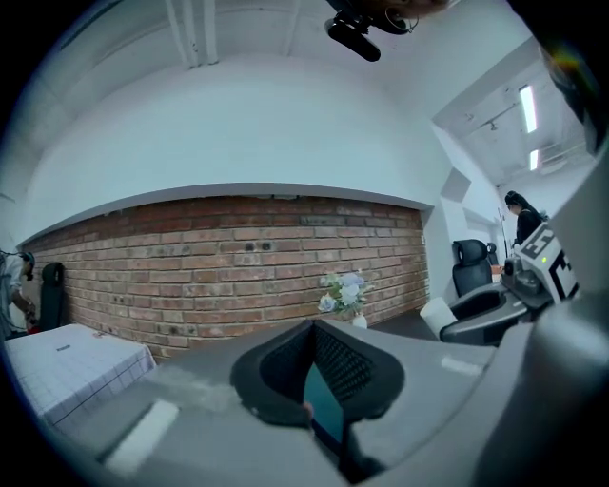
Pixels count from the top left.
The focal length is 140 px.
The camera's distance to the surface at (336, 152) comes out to 22.9in.
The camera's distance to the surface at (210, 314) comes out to 19.3in.
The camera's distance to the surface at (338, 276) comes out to 21.9in.
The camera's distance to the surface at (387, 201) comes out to 27.8in.
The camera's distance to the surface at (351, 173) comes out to 23.1in.
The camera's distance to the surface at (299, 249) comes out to 24.6in.
